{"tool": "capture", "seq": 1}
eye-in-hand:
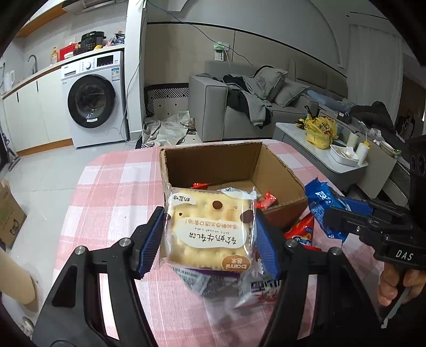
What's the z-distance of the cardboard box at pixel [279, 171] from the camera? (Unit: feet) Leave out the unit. 1.2
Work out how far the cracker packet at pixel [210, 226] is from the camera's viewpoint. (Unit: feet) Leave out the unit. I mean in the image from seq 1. 0.4
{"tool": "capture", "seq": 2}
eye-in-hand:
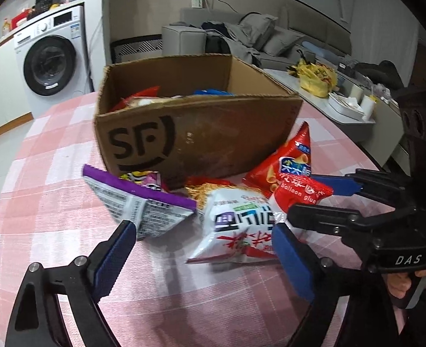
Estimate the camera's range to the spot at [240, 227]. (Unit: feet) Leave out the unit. 0.6
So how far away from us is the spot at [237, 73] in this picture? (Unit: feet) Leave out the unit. 1.2
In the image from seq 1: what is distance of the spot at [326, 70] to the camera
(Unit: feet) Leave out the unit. 8.6
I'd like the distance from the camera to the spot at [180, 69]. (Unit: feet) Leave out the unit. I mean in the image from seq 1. 7.3
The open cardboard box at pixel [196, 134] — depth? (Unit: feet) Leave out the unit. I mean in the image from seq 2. 0.7
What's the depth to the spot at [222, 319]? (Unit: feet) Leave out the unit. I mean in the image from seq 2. 0.5
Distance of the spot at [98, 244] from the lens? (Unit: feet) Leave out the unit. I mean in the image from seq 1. 1.0
